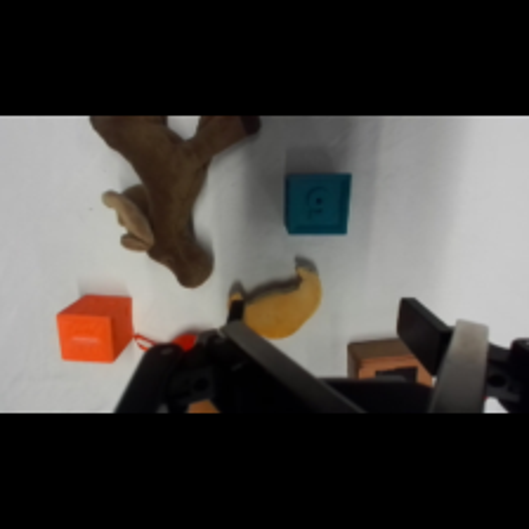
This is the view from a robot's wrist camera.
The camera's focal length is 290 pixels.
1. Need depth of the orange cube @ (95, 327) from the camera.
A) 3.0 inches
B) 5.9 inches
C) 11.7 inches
C
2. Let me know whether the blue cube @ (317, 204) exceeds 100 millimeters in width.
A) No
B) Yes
A
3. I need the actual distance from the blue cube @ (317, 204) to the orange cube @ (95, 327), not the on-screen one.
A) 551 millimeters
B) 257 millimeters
B
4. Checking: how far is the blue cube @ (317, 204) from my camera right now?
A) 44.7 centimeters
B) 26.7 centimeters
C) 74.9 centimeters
B
